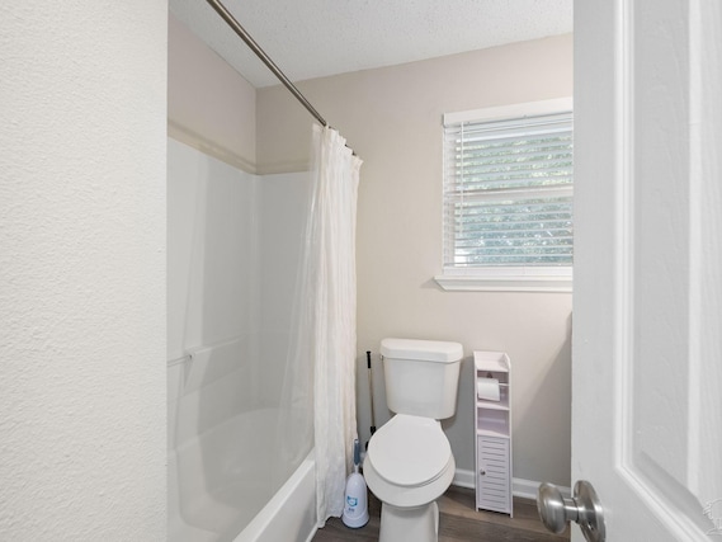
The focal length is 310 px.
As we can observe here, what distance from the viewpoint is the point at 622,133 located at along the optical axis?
0.36 m

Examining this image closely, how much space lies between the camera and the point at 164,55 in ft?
1.99

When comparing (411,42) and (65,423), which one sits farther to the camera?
(411,42)

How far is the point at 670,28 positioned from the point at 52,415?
0.83 meters

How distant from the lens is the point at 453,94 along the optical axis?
1.73 metres

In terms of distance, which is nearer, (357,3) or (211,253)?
(357,3)

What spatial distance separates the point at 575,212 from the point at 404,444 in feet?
3.93

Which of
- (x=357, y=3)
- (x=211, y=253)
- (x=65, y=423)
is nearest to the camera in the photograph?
(x=65, y=423)

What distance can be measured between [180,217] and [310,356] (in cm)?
90

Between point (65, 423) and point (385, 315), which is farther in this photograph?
point (385, 315)

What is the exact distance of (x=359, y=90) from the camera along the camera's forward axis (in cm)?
189

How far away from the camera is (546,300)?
160 centimetres

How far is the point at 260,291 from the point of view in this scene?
2011mm

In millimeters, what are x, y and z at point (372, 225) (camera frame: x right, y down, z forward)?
(72, -274, 1881)

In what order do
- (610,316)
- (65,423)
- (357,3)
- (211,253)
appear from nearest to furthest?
1. (610,316)
2. (65,423)
3. (357,3)
4. (211,253)

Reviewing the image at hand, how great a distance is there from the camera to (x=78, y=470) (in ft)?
1.53

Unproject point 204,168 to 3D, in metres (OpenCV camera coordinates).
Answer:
(-0.81, -0.54, 1.66)

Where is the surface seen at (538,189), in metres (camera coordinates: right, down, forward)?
(0.93, -0.42, 1.61)

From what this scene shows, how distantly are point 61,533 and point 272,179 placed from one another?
185 centimetres

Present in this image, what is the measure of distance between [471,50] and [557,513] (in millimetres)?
2019

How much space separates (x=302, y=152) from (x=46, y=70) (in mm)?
1635

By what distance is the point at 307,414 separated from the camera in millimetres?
1482

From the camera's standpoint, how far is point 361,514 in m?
1.46
